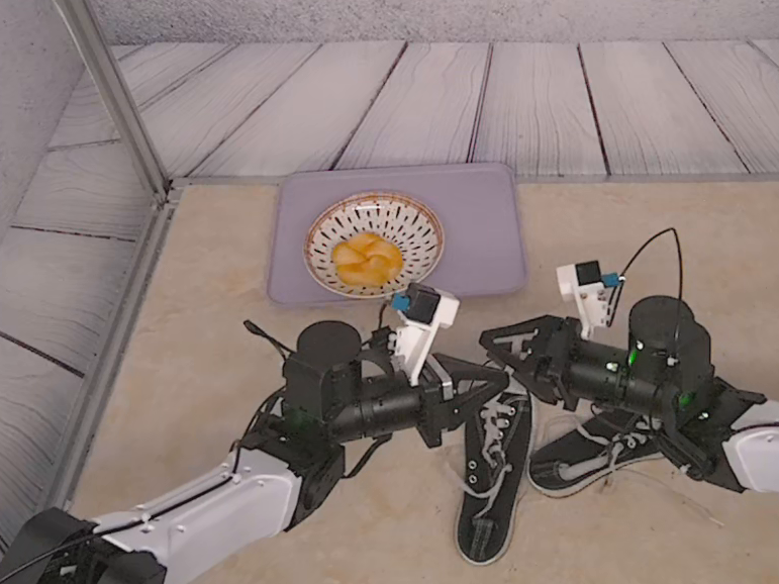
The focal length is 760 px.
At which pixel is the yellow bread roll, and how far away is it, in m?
(363, 260), 1.082 m
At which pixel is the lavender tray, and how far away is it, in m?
(415, 227), 1.152 m
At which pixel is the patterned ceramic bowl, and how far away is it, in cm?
(363, 244), 109.7 cm
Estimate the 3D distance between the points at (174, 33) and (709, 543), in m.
0.957
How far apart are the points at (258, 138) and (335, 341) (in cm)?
62.8
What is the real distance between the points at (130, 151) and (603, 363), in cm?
84.1
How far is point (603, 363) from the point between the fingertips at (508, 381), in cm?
10.8
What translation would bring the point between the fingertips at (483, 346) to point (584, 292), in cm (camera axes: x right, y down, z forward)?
10.4, -5.6, -0.8
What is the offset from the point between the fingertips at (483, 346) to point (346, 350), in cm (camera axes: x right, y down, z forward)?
-12.1, -1.5, -12.6
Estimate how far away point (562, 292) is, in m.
0.789
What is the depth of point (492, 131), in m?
1.200
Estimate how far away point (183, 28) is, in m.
1.059
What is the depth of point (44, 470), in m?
0.962
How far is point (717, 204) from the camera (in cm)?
121.5
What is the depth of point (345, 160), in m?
1.248
